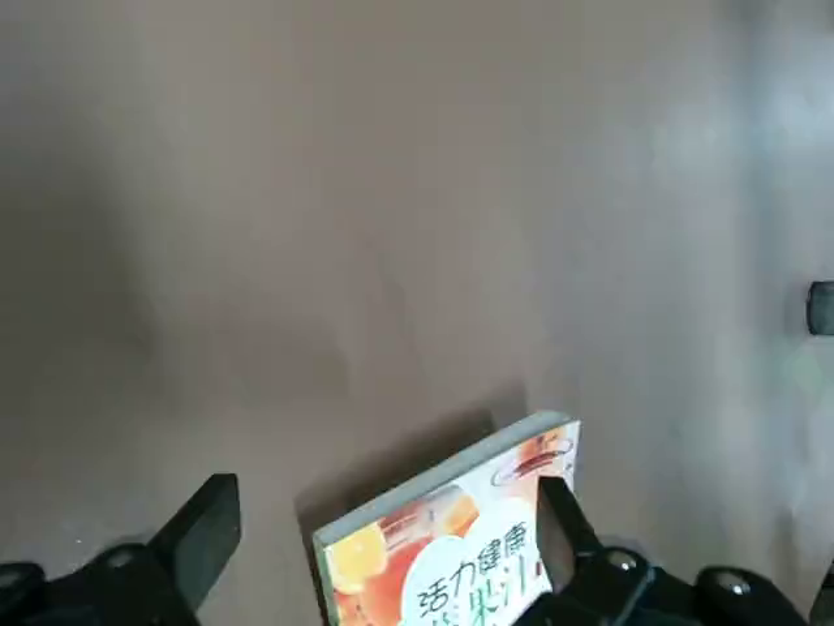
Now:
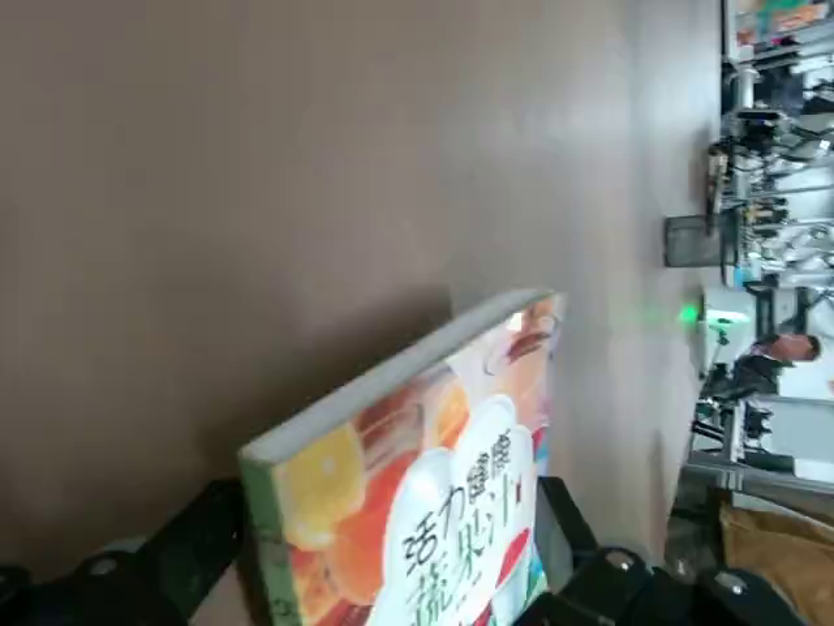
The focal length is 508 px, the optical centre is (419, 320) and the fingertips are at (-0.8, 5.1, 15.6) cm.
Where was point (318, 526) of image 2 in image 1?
[352, 580]
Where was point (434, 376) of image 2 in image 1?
[443, 491]
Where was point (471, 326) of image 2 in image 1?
[484, 451]
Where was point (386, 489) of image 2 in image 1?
[404, 561]
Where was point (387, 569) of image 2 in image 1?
[404, 611]
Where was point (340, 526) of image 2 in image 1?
[368, 581]
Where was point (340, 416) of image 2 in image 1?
[370, 518]
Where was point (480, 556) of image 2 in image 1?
[493, 612]
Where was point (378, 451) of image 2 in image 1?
[396, 540]
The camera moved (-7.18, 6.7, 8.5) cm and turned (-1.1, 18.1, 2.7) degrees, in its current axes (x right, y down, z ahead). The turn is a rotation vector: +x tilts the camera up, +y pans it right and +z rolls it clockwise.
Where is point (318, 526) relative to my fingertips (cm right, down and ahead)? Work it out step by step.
Same point in image 1: (352, 580)
Lens distortion: small
Corrected for the turn = (352, 580) rotated by (1.1, -18.1, -2.7) degrees = (191, 599)
Shift in x = 191 − 318 = -127 px
Pixels from centre = 191 − 419 = -228 px
Depth = (focal length × move right − pixels from centre × move ahead) / shift = (508 × (-7.18) − (-228) × 8.5) / (-127) = (-3647.44 − (-1938)) / (-127) = -1709.44 / (-127) = 13.5 cm
Right of the camera = (x − centre x) × depth / focal length = (318 − 419) × 13.5 / 508 = -2.7 cm
Down from the camera = (y − centre y) × depth / focal length = (526 − 320) × 13.5 / 508 = 5.5 cm
From the fingertips = (right, down, depth) − fingertips = (-2.7, 5.5, 13.5) − (-0.8, 5.1, 15.6) = (-1.9, 0.4, -2.1) cm
If I closed now, would that point be between the fingertips? yes
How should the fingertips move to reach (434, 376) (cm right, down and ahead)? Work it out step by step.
Same point in image 1: (443, 491)
Lens distortion: small
Corrected for the turn = (443, 491) rotated by (1.1, -18.1, -2.7) degrees = (288, 488)
Shift in x = 288 − 434 = -146 px
Pixels from centre = 288 − 419 = -131 px
Depth = (focal length × move right − pixels from centre × move ahead) / shift = (508 × (-7.18) − (-131) × 8.5) / (-146) = (-3647.44 − (-1113.5)) / (-146) = -2533.94 / (-146) = 17.4 cm
Right of the camera = (x − centre x) × depth / focal length = (434 − 419) × 17.4 / 508 = 0.5 cm
Down from the camera = (y − centre y) × depth / focal length = (376 − 320) × 17.4 / 508 = 1.9 cm
From the fingertips = (right, down, depth) − fingertips = (0.5, 1.9, 17.4) − (-0.8, 5.1, 15.6) = (1.3, -3.2, 1.8) cm
If I closed now, would that point be between the fingertips? no
